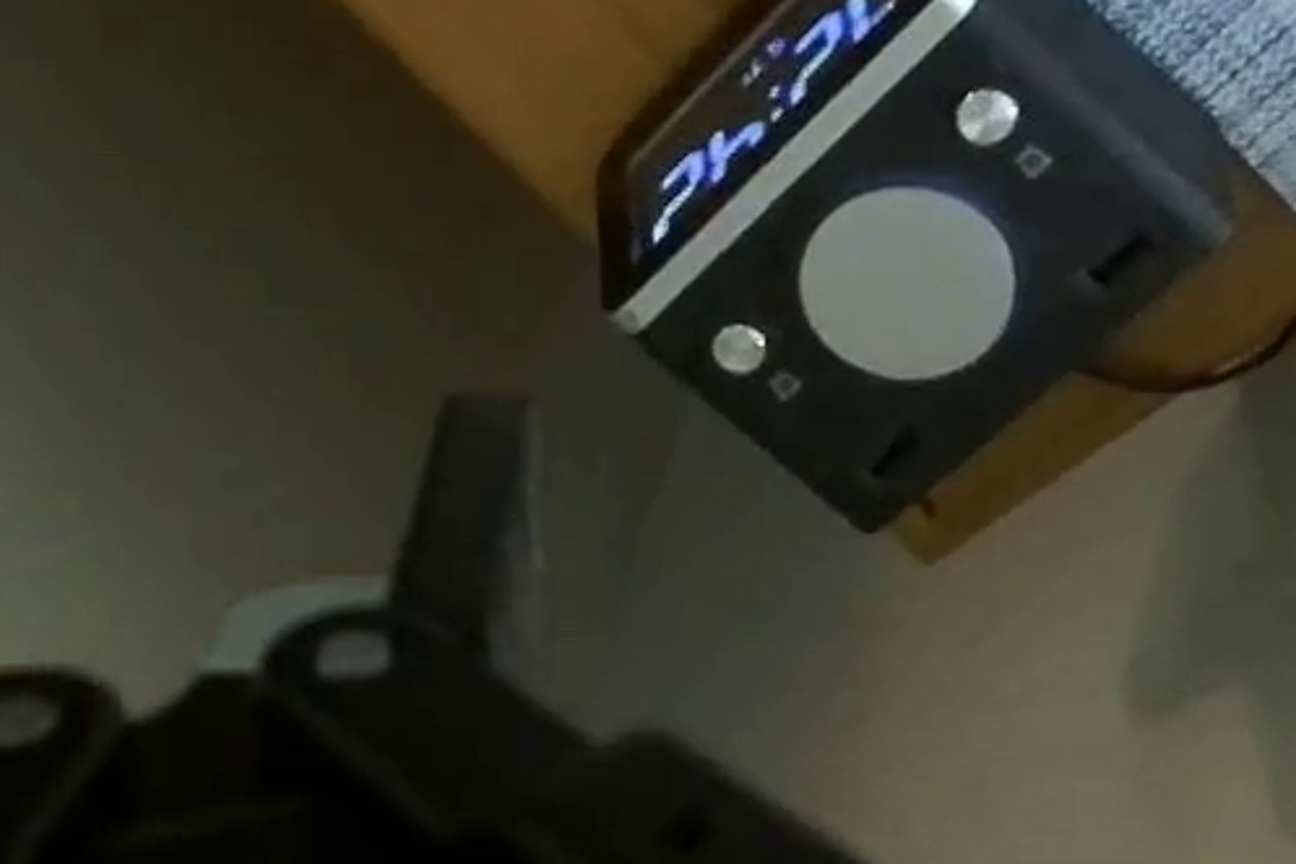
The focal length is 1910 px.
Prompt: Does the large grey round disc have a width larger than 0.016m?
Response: Yes

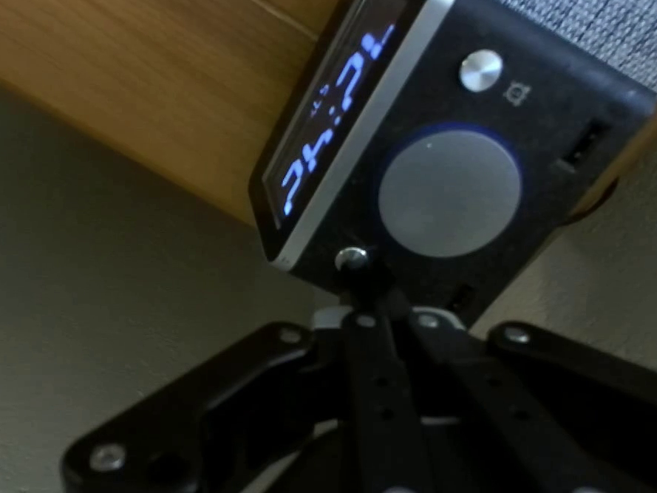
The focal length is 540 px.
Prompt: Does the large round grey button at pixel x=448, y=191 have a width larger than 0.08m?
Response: No

